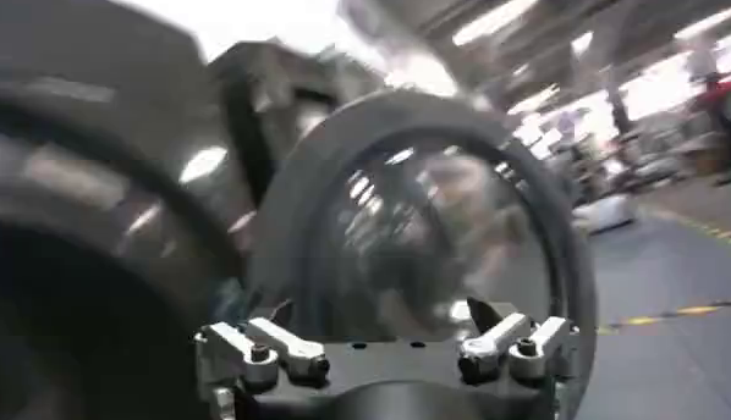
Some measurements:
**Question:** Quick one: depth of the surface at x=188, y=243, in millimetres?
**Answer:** I'd estimate 421mm.

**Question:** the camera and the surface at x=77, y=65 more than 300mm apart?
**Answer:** Yes.

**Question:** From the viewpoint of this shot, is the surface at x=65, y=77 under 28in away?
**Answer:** Yes.

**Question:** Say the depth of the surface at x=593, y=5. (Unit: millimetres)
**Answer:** It's 7081mm away.

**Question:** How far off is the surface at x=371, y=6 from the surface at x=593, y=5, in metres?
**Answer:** The distance is about 5.005m.

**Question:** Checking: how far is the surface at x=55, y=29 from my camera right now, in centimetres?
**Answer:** Approximately 39.1cm.

